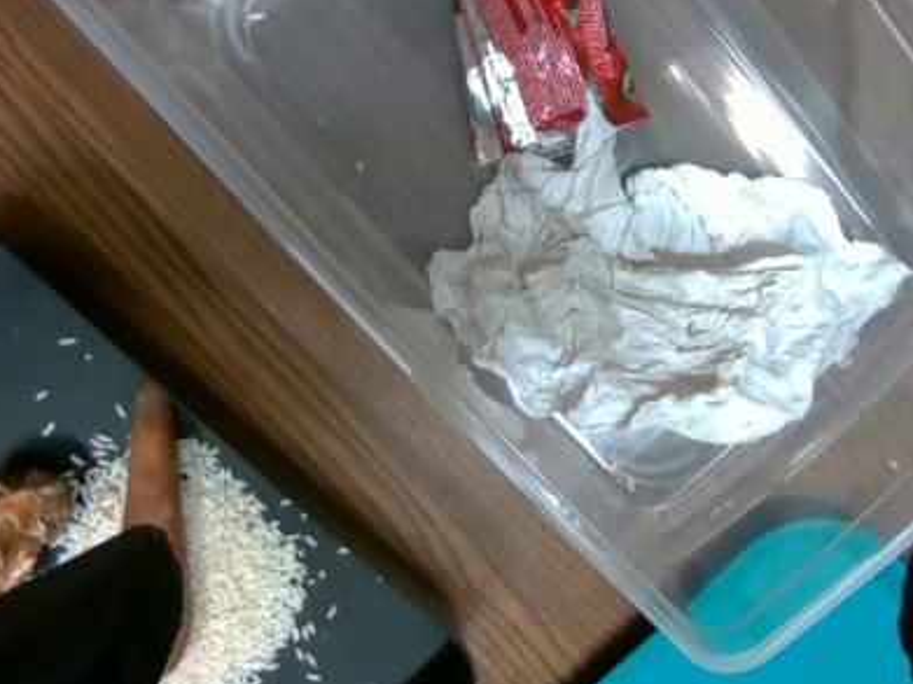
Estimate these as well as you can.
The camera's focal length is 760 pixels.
Estimate the straight-line distance from the gripper tips to the red wrapper at (x=545, y=57). (in cm)
Around 21 centimetres to the red wrapper at (x=545, y=57).
